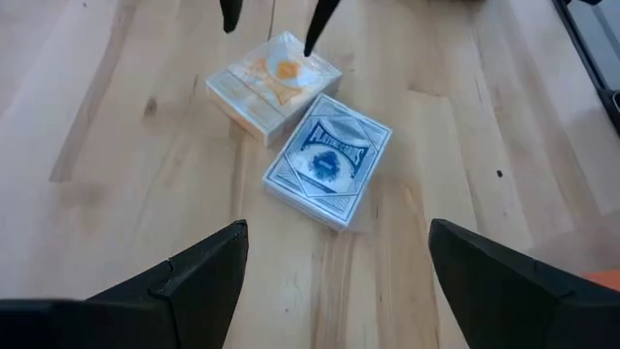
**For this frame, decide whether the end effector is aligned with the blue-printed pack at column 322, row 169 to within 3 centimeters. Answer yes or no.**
Yes

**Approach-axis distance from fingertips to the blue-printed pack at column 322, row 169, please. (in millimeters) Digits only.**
114

